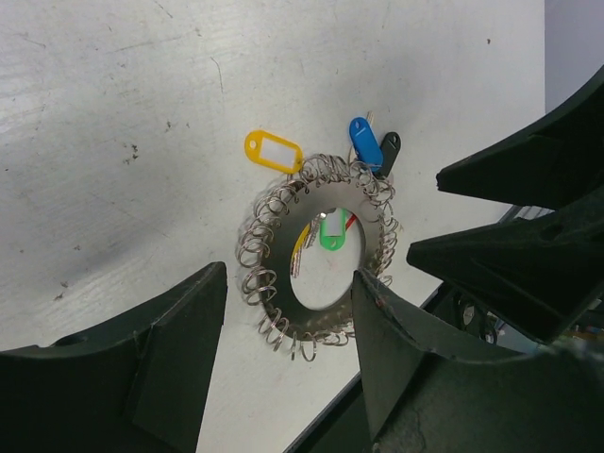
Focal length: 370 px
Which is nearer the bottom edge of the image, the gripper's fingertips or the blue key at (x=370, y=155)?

the gripper's fingertips

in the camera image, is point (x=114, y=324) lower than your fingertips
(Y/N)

Y

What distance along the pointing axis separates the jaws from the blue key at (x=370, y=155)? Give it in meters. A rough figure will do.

0.17

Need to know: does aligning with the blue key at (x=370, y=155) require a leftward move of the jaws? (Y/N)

N

